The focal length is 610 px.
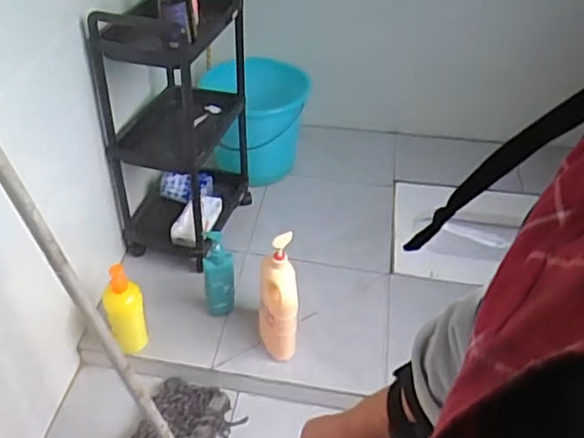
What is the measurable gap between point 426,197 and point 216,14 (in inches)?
30.85

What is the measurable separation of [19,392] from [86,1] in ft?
2.649

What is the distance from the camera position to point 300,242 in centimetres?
161.2

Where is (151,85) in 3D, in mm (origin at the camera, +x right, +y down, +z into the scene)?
(-345, -325, 1457)

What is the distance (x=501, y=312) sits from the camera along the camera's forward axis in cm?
19.7

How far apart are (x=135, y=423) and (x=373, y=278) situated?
0.661m

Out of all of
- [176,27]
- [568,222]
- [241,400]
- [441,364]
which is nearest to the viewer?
[568,222]

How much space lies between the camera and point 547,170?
1.697 metres

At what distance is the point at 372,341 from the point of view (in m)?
1.414

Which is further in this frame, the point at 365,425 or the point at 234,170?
the point at 234,170

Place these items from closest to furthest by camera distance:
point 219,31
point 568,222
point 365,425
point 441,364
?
point 568,222, point 441,364, point 365,425, point 219,31

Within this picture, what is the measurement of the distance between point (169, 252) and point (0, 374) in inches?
20.29

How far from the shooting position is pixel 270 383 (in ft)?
4.419

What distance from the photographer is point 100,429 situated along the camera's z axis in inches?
52.29

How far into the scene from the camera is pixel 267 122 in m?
1.539

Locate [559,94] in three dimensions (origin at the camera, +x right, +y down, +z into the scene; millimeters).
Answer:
(937, -441, 2228)

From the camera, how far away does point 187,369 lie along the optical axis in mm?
1375

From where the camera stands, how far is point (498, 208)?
1660 mm

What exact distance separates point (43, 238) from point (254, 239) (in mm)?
746

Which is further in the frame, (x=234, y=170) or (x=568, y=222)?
(x=234, y=170)

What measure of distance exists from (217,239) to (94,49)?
466mm

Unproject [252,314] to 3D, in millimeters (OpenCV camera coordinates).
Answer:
(-98, 226, 1456)

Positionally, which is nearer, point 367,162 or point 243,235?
point 243,235
